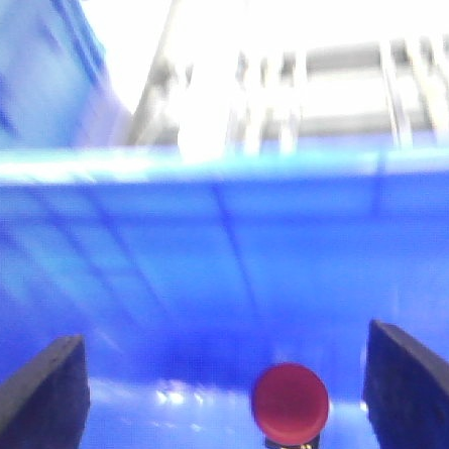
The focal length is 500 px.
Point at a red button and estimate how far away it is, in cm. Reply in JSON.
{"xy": [290, 394], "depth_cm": 24.7}
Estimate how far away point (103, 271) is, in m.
0.307
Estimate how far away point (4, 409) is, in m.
0.082
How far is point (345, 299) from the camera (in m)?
0.298
